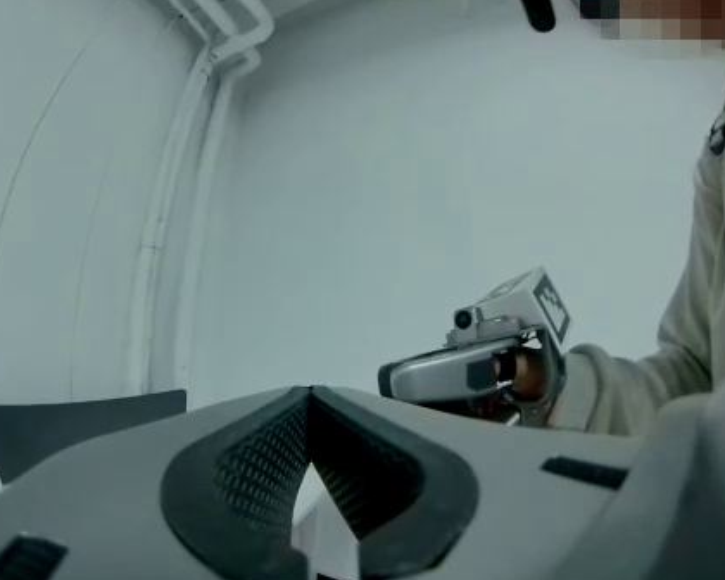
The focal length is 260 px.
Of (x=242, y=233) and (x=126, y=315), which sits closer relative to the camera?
(x=126, y=315)

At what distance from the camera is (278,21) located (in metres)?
1.43

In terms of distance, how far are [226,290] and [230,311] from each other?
0.361 ft

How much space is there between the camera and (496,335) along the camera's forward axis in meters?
0.23

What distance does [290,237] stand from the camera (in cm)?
115.4

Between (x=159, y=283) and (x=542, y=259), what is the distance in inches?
60.60

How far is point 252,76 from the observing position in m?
1.48

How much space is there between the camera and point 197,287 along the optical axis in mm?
1024

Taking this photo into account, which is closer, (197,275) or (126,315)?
(126,315)

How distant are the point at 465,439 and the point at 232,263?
133.5cm

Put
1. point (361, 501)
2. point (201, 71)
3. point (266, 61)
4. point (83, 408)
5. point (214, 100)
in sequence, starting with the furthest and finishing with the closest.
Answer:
point (266, 61) → point (214, 100) → point (201, 71) → point (83, 408) → point (361, 501)

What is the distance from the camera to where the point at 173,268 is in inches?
38.11

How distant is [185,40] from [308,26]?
105.9 cm

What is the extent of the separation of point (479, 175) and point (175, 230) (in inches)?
54.23

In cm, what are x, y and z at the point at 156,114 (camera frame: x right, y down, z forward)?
(-95.1, -83.3, 82.4)

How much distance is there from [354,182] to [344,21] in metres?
1.51

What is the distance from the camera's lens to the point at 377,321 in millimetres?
1022

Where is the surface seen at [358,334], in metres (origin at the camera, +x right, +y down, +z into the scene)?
(-0.015, 0.173, 1.028)

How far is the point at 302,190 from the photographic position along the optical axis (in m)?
1.19

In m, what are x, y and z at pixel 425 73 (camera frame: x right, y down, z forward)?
(0.394, -1.153, 1.153)

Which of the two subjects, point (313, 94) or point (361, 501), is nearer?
point (361, 501)

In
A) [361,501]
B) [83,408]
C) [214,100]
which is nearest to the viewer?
[361,501]

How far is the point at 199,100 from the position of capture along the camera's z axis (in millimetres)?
985
